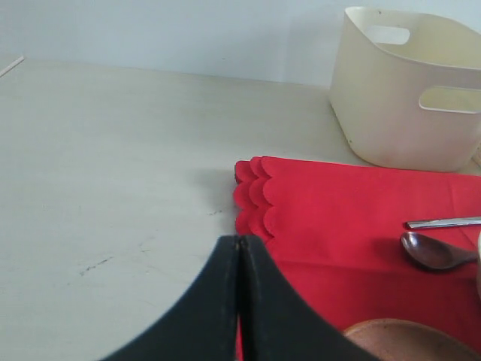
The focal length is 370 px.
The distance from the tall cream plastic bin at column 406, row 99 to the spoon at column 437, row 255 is 167 mm.
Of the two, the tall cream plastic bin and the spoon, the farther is the tall cream plastic bin.
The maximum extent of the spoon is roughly 59 mm.
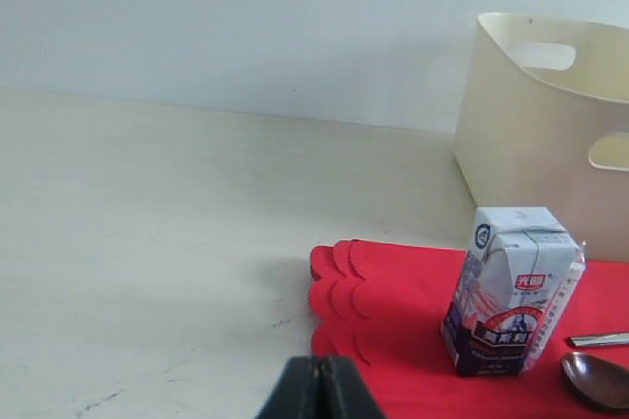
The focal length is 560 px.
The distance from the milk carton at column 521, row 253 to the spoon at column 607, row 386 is 126 mm.
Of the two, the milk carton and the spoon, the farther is the spoon.
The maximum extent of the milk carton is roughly 106 mm.
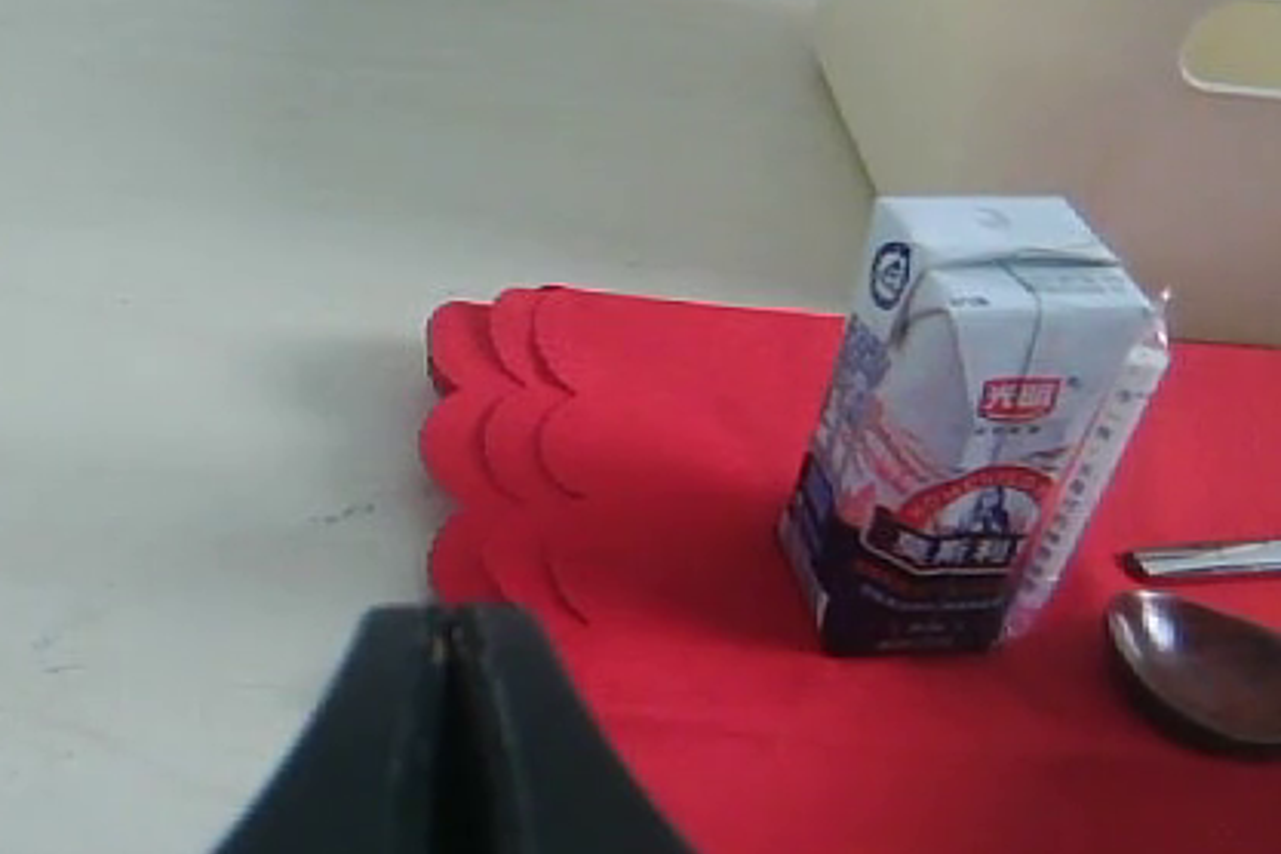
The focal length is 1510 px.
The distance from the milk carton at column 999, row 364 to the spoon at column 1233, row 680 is 116 mm.
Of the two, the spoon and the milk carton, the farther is the spoon.
